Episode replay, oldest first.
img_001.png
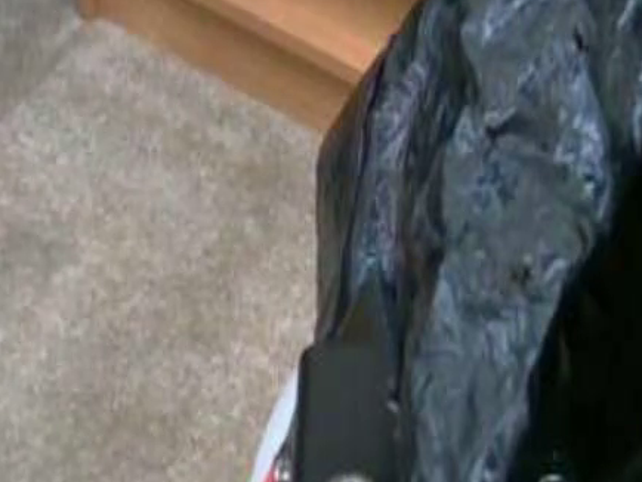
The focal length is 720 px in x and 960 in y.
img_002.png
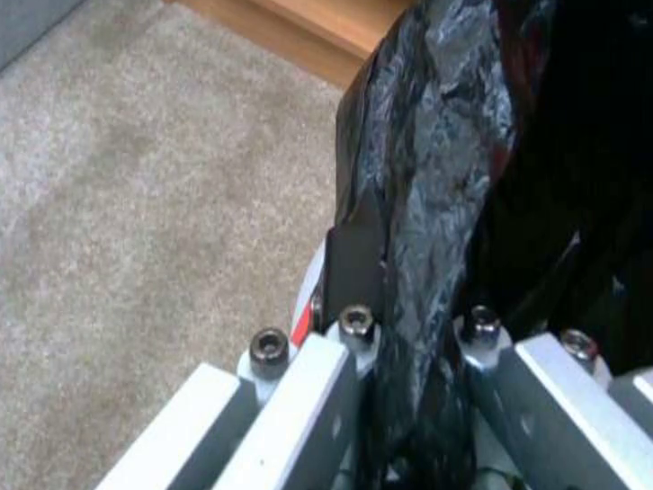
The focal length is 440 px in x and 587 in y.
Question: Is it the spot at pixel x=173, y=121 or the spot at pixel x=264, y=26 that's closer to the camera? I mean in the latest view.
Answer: spot at pixel x=173, y=121

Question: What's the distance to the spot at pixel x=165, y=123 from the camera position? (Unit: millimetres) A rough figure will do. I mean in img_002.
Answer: 518

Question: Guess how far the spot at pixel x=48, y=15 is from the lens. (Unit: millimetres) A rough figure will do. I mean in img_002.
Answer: 533

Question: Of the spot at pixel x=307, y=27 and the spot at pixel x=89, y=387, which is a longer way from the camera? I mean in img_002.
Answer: spot at pixel x=307, y=27

